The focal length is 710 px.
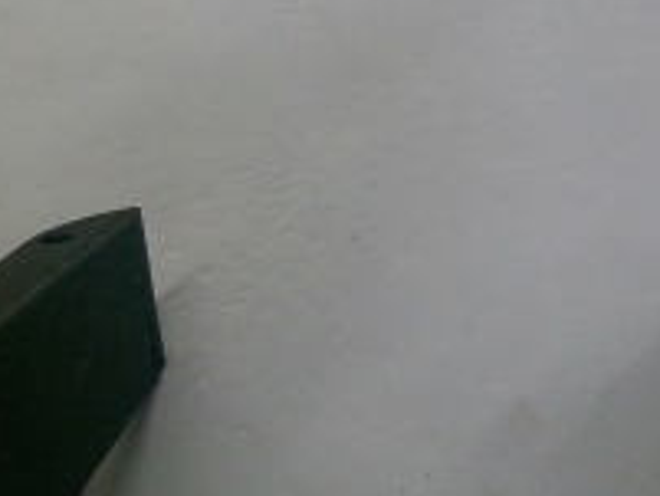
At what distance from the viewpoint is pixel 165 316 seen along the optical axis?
4.01 inches

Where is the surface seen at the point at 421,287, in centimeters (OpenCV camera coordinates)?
(1.3, 0.6, 10.0)

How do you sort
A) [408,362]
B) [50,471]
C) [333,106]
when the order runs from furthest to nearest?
[333,106]
[408,362]
[50,471]

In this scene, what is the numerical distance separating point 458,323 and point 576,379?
18mm

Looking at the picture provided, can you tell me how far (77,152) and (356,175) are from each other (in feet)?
0.140

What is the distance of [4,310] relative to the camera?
0.067m

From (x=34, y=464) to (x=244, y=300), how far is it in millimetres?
38

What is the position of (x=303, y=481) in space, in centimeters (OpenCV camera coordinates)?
(-0.3, 2.9, 9.0)

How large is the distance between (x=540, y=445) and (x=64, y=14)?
0.104m

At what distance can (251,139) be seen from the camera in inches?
4.47

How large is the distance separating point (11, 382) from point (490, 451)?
55mm

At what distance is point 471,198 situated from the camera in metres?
0.105

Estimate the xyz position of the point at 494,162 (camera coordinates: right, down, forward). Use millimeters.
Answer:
(26, -13, 108)

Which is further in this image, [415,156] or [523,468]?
[415,156]

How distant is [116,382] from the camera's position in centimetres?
8.1

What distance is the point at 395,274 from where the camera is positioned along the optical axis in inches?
3.98

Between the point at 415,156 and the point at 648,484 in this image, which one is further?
the point at 415,156

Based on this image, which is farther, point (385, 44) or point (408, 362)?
point (385, 44)

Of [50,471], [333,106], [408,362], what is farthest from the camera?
[333,106]

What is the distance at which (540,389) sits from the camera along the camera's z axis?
0.300 ft

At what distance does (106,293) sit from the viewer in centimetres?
8.0

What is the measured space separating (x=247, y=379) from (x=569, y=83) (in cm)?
6.9

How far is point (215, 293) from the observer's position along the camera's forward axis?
4.04 inches
